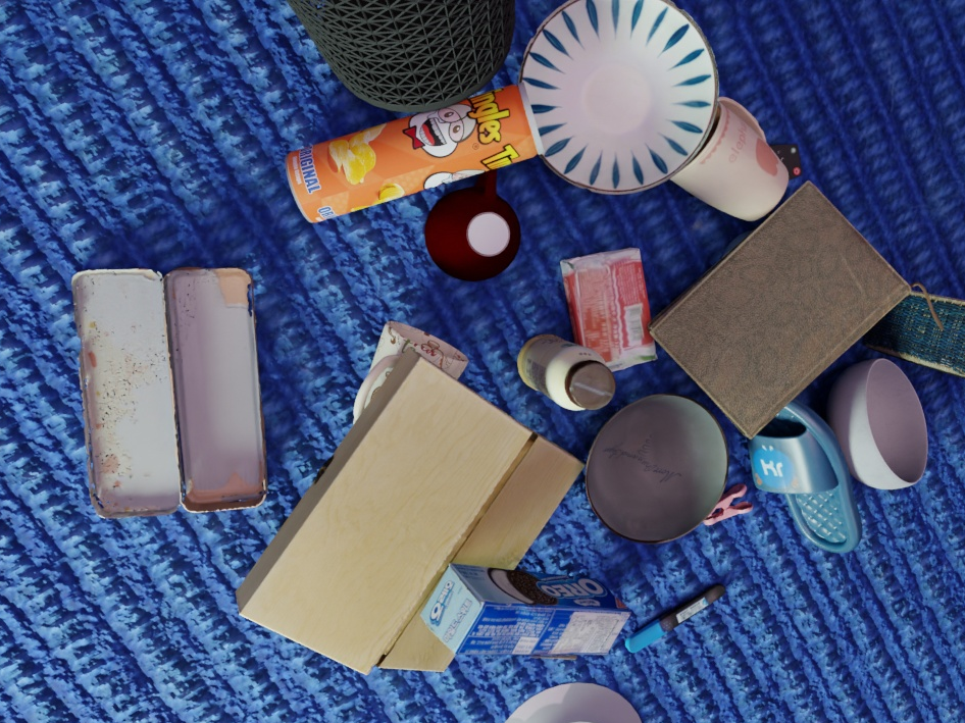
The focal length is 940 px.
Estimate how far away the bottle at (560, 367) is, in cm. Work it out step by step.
Edges: (520, 350), (613, 396)
Real span ≈ 9.3 cm
Span in the image = √((613 − 520)² + (396 − 350)²) = 104 px
Depth = focal length × real span / span in the image = 940 × 9.3 / 104 = 84.1 cm
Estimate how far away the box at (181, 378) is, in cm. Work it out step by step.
Edges: (173, 270), (171, 513)
Real span ≈ 21.1 cm
Span in the image = √((173 − 171)² + (513 − 270)²) = 243 px
Depth = focal length × real span / span in the image = 940 × 21.1 / 243 = 81.6 cm
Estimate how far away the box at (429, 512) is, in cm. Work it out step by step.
Edges: (496, 406), (322, 655)
Real span ≈ 26.8 cm
Span in the image = √((496 − 322)² + (655 − 406)²) = 304 px
Depth = focal length × real span / span in the image = 940 × 26.8 / 304 = 82.9 cm
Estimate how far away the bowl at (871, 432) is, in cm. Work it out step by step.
Edges: (877, 358), (877, 489)
Real span ≈ 13.6 cm
Span in the image = 489 − 358 = 131 px
Depth = focal length × real span / span in the image = 940 × 13.6 / 131 = 97.6 cm
